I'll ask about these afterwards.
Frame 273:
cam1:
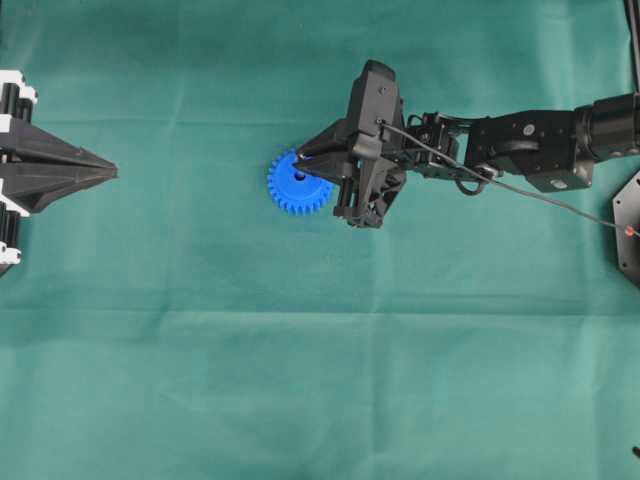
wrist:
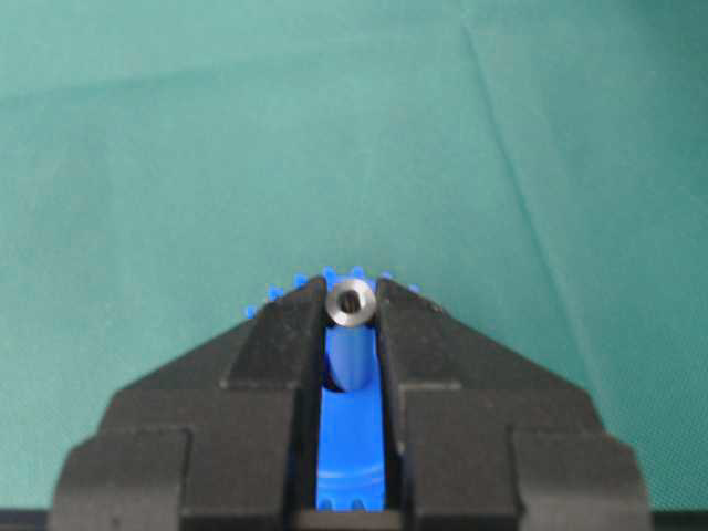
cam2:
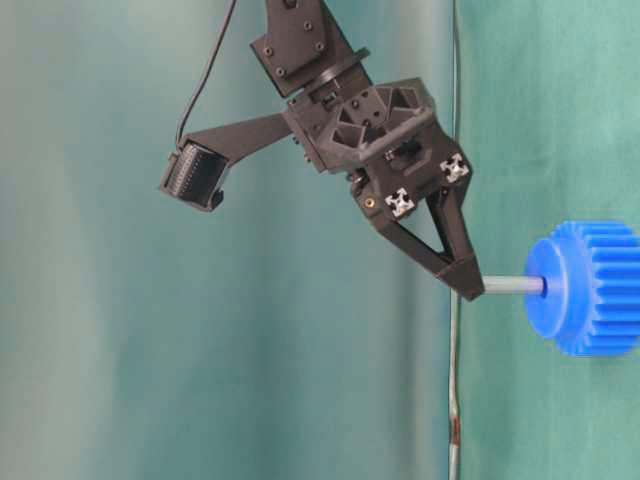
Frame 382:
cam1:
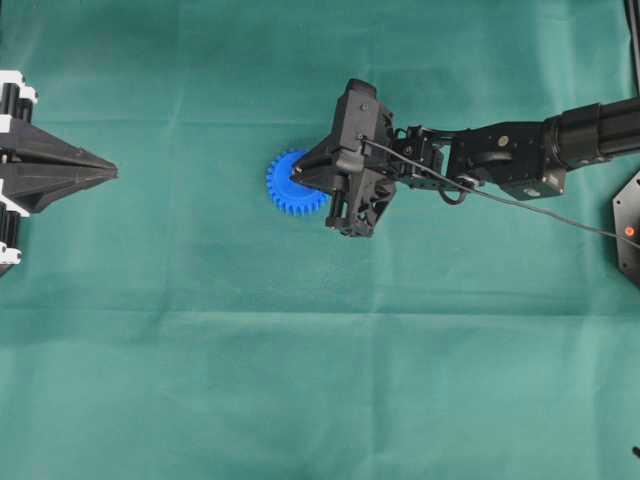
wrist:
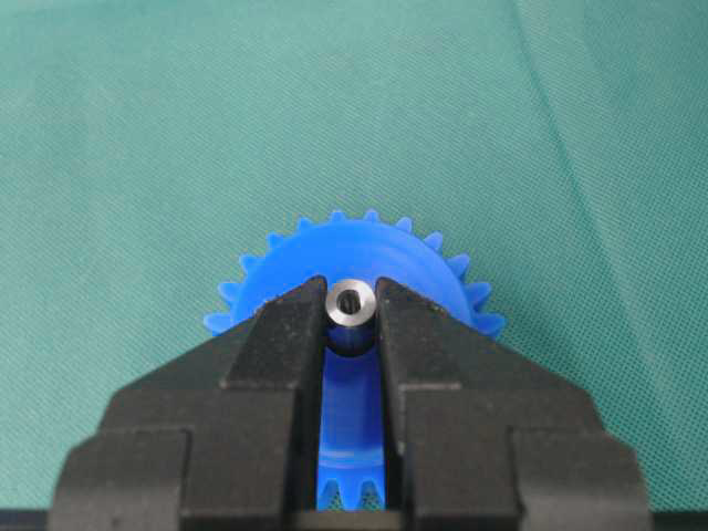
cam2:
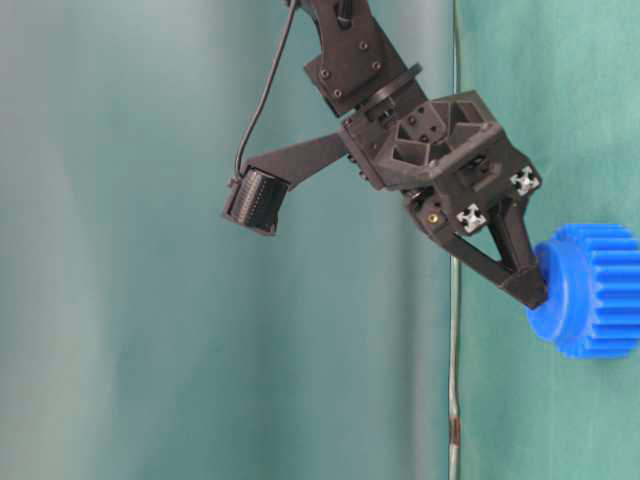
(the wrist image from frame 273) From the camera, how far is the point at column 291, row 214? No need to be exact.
Approx. 11 inches
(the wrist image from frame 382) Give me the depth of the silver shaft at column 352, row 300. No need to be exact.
Approx. 6 inches
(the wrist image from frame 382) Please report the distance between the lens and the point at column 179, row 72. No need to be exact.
Approx. 10 inches
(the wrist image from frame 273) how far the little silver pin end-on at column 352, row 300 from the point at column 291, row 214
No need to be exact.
Approx. 5 inches
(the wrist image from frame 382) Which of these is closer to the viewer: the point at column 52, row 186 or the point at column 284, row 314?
The point at column 284, row 314
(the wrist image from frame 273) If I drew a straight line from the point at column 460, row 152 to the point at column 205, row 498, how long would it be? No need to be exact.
Approx. 9 inches
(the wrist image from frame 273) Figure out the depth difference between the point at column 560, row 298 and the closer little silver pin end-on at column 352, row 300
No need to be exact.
Approx. 4 inches
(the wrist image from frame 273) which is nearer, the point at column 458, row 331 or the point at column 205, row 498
The point at column 205, row 498
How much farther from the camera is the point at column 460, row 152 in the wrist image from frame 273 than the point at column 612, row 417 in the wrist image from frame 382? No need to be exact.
3 inches
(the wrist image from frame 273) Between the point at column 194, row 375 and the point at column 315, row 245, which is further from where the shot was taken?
The point at column 315, row 245
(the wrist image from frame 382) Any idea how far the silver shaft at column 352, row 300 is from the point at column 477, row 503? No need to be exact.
Approx. 3 inches
